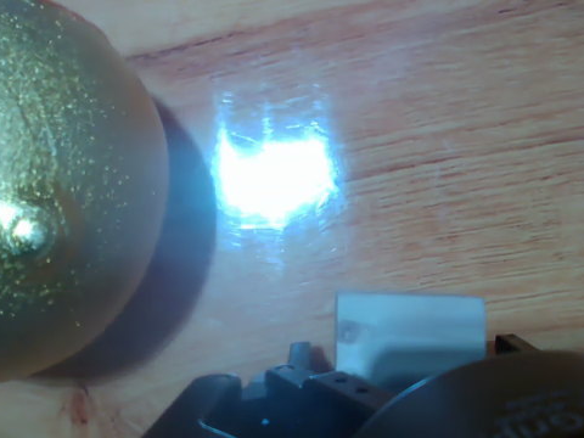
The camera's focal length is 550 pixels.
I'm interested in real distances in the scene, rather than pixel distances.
The Euclidean distance from the spot at pixel (200, 308) to the spot at pixel (366, 101) measures five inches.
The camera sees the spot at pixel (138, 153) at a depth of seven inches.
Taking depth into account, the spot at pixel (138, 153) and the spot at pixel (173, 200) are three inches apart.
The spot at pixel (200, 308) is at a depth of nine inches.
The spot at pixel (173, 200) is at a depth of ten inches.
